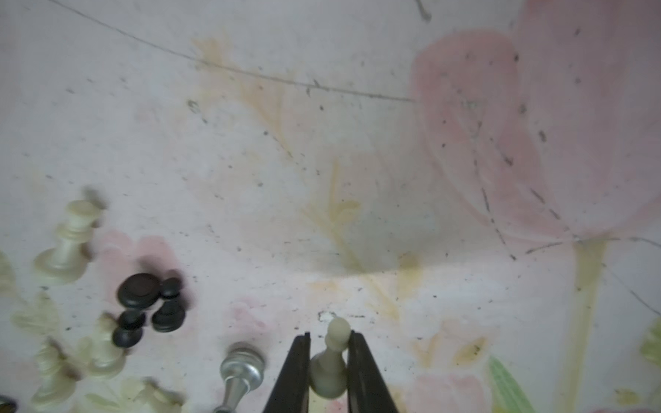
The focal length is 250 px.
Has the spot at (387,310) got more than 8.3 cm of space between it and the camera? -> Yep
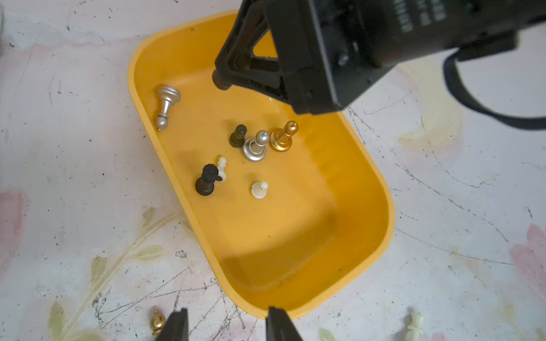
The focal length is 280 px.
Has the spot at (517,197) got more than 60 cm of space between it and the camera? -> Nope
